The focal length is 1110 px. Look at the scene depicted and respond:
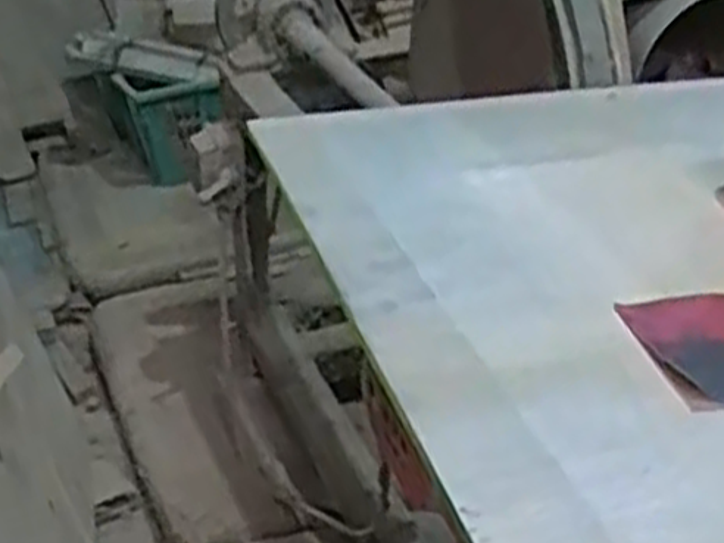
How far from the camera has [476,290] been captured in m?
0.374

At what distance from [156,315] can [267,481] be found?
494 millimetres

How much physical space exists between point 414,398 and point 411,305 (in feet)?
0.189

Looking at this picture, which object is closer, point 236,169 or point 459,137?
point 459,137

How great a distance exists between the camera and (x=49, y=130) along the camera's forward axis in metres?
2.351

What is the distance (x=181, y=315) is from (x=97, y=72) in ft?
2.269

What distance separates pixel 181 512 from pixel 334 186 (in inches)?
38.96

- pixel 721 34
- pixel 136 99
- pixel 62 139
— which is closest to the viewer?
pixel 721 34

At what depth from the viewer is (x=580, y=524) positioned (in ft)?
0.861

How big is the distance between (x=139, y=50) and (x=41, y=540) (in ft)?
4.125

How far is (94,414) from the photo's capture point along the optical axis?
164.3 cm

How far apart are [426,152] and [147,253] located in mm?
1508

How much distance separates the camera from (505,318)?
1.169 ft

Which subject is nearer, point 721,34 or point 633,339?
point 633,339

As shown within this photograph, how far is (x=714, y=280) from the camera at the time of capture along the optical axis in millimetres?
373

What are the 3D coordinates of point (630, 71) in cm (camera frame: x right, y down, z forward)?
(14.8, -11.0, 61.7)

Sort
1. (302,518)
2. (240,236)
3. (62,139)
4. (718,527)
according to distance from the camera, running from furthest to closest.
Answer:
(62,139)
(240,236)
(302,518)
(718,527)

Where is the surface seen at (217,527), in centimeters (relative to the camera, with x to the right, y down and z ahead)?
(-17.3, 30.6, 132.5)

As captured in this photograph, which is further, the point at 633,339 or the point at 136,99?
the point at 136,99

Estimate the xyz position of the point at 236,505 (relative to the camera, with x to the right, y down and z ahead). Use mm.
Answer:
(-152, 283, 1343)

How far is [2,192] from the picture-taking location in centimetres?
216.6

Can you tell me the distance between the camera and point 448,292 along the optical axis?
1.238 ft

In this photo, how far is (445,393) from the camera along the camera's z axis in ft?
1.031
